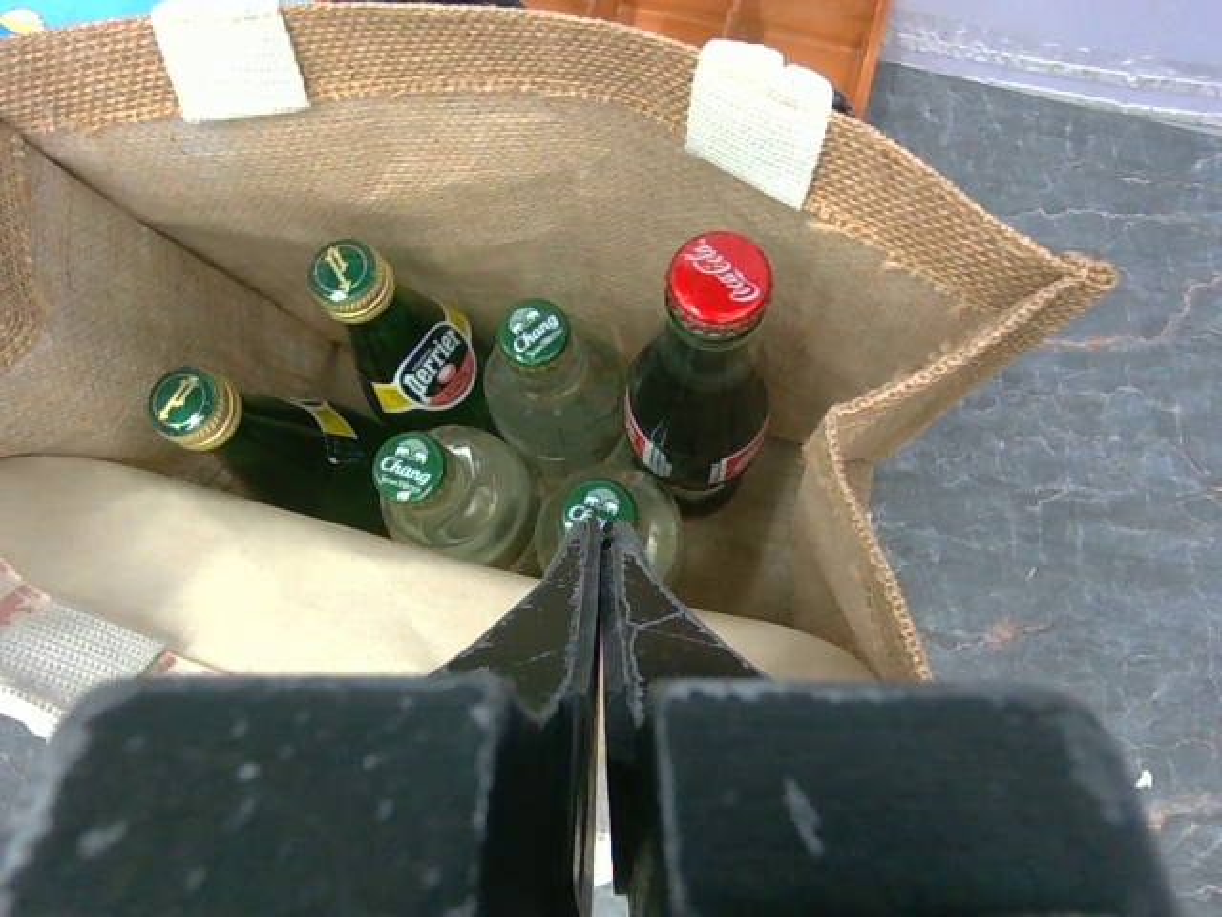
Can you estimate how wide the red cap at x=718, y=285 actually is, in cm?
approx. 2.6 cm
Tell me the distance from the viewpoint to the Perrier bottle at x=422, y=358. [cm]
approx. 30.7 cm
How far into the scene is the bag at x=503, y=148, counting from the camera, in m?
approx. 0.246 m
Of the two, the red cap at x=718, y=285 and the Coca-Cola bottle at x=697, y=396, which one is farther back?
the Coca-Cola bottle
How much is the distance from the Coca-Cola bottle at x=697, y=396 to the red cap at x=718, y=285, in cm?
approx. 5.9 cm
